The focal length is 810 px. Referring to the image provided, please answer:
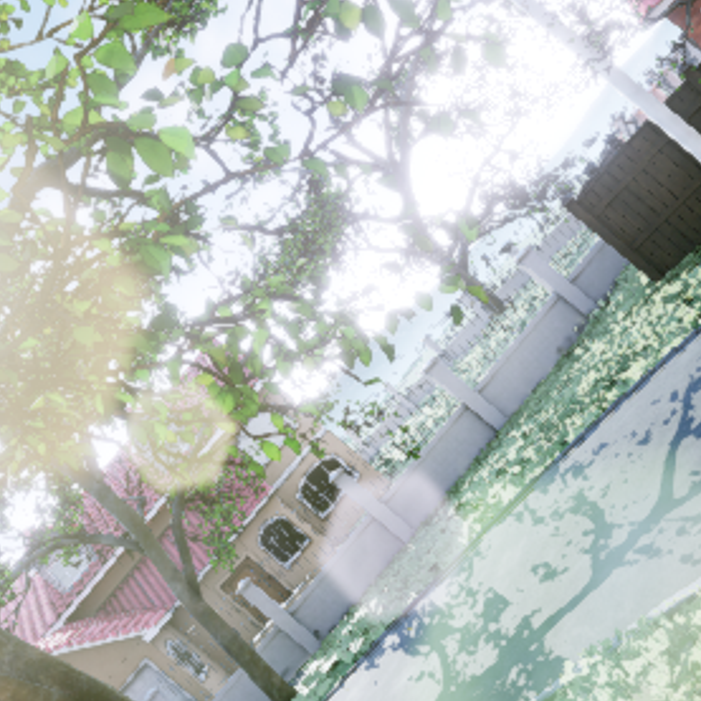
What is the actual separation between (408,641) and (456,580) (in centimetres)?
137

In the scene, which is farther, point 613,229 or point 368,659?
point 613,229

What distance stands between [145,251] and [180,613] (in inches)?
1063

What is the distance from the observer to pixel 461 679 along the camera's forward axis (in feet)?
33.6

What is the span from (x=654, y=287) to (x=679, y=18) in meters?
6.99

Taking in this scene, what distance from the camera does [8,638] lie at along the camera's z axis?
6029 mm

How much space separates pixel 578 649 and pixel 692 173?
11.3 meters

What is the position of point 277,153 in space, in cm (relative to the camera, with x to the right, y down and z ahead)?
(-35, -85, 383)

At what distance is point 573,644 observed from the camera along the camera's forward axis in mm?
8510

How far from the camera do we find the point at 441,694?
10.4m

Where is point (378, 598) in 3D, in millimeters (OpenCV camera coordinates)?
(581, 5472, 17175)

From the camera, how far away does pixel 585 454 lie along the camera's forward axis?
13480mm

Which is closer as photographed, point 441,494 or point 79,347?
point 79,347

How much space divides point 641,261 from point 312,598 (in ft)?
35.2

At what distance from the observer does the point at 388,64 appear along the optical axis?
391 cm

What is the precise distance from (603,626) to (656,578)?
72 cm

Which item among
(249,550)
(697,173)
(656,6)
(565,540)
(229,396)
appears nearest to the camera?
(229,396)

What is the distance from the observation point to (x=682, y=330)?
14.0 metres

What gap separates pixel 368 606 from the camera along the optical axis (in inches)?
705

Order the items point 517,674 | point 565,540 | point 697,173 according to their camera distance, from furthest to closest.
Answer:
point 697,173 > point 565,540 > point 517,674

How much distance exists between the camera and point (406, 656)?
13056 millimetres

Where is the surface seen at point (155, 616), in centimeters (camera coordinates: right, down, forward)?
(-638, 870, 2488)

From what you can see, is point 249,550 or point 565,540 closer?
point 565,540
